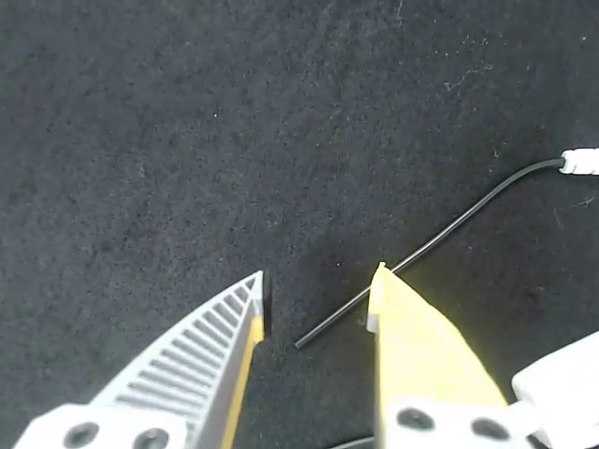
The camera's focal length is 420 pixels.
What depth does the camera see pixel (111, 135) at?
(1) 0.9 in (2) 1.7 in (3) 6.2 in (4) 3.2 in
(3) 6.2 in

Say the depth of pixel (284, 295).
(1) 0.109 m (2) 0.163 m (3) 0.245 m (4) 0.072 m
(2) 0.163 m

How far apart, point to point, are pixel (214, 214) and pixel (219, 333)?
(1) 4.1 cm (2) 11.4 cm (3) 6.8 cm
(3) 6.8 cm

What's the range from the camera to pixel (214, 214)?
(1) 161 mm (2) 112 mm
(1) 161 mm

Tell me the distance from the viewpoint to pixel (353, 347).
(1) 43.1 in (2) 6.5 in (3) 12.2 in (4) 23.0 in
(2) 6.5 in

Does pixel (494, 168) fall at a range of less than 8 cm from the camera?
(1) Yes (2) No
(2) No

